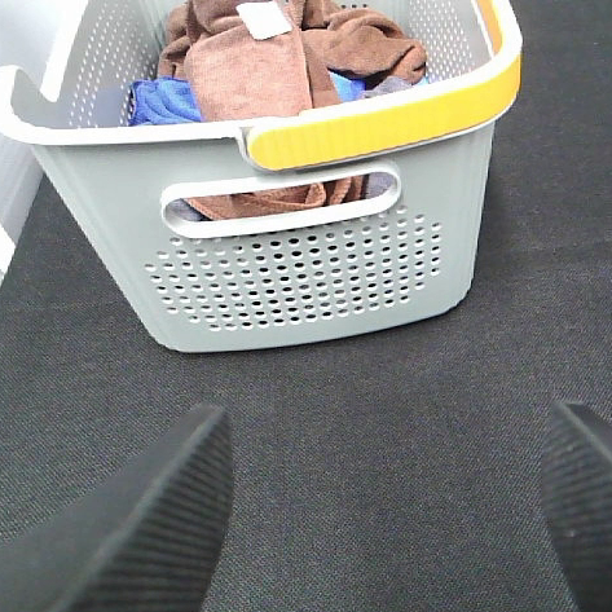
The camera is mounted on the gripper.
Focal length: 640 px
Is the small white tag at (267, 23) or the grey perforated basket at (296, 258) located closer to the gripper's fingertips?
The grey perforated basket.
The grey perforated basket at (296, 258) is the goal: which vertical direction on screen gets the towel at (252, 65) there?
Down.
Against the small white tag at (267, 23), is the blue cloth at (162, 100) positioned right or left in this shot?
Left.
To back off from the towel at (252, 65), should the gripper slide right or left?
Right.
